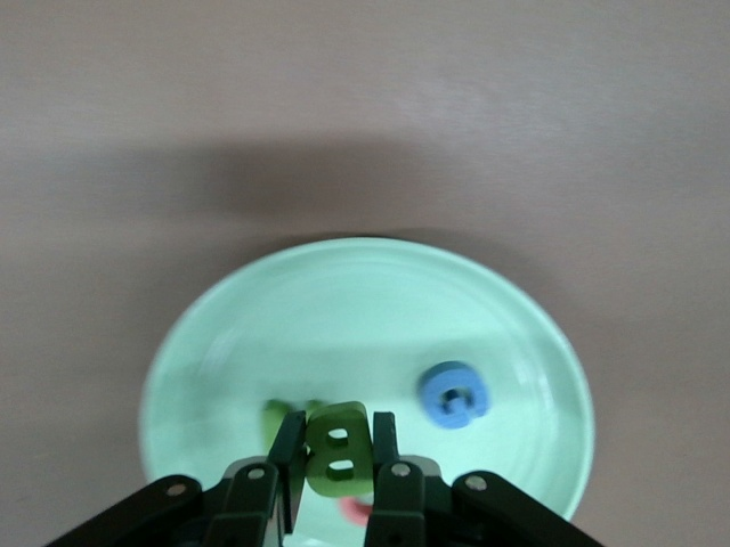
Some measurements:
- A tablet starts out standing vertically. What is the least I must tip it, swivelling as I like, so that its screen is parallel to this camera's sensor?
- 75°
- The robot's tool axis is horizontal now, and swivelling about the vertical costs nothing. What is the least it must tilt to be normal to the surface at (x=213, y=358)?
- 60°
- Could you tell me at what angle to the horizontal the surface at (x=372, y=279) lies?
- 9°
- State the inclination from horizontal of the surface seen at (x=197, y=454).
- 44°
